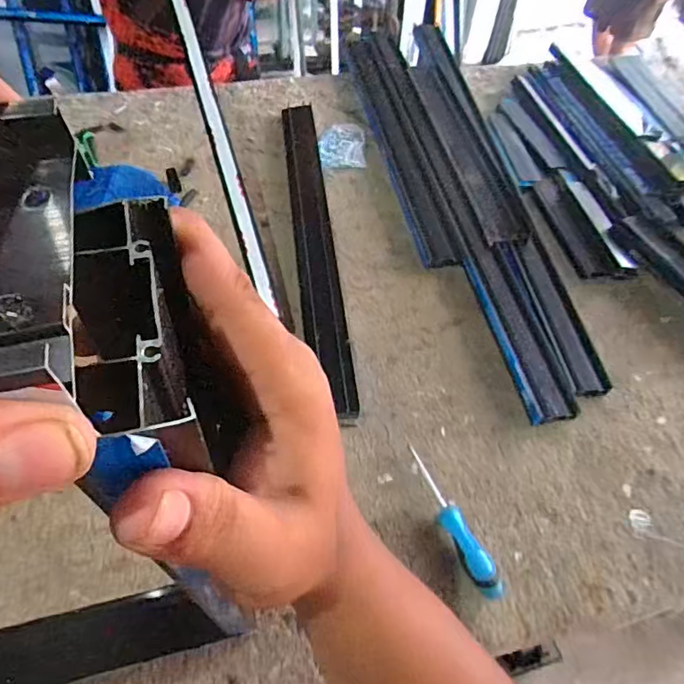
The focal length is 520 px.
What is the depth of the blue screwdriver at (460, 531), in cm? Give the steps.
Opposite edges: (408, 445), (500, 597)
Physical span across the view ≈ 22.5 cm
Apparent span = √((500 - 408)² + (597 - 445)²) = 178 px
Distance = focal length × physical span / apparent span = 520 × 22.5 / 178 = 65.7 cm
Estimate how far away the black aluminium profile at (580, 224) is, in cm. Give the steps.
Opposite edges: (556, 171), (621, 279)
Physical span across the view ≈ 23.4 cm
Apparent span = √((621 - 556)² + (279 - 171)²) = 126 px
Distance = focal length × physical span / apparent span = 520 × 23.4 / 126 = 96.6 cm
